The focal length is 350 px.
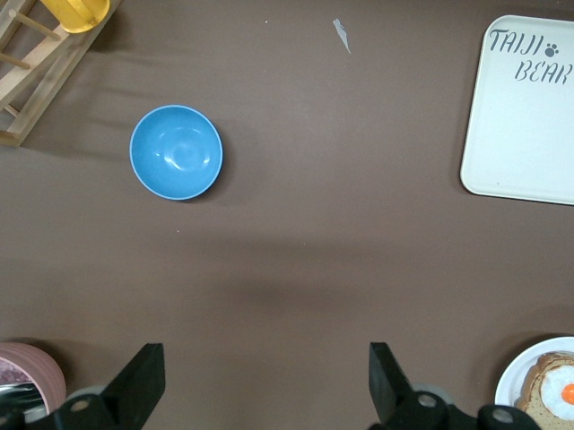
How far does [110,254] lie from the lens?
1.878 feet

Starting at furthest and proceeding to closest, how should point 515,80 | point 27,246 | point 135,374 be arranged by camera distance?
point 27,246
point 515,80
point 135,374

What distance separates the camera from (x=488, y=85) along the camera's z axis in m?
0.526

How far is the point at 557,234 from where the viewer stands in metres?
0.556

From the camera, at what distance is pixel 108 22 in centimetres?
52.3

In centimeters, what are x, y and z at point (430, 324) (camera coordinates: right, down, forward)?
(23.7, 17.8, 58.1)

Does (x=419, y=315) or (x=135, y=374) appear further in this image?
(x=419, y=315)

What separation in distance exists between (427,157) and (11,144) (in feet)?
2.123

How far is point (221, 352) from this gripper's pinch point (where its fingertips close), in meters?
0.472

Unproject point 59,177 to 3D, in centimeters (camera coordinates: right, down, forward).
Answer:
(-37.2, -6.7, 55.7)

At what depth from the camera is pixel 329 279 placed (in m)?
0.572

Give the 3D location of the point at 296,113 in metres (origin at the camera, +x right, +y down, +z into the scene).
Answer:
(0.010, -0.164, 0.537)

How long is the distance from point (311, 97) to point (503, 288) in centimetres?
44.3

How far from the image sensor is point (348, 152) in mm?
544

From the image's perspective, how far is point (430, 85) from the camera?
0.529 meters

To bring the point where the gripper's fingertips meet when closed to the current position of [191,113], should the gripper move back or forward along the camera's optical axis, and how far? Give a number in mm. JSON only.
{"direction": "forward", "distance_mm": 335}

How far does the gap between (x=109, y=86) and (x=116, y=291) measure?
33.2cm

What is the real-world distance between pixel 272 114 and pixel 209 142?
0.349 ft

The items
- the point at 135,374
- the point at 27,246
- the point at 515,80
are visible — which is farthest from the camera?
the point at 27,246

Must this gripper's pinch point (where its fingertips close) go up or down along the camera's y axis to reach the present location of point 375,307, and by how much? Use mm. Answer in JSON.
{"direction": "down", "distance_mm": 86}

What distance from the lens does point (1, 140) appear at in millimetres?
515

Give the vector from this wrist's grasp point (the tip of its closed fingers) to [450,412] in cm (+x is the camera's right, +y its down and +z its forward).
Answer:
(5.7, -0.6, -6.5)

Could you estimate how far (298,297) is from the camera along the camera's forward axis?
577 millimetres

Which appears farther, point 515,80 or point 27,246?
point 27,246

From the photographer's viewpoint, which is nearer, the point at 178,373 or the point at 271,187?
the point at 271,187

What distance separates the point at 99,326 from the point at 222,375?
8.99 inches

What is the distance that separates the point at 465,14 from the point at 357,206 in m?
0.328
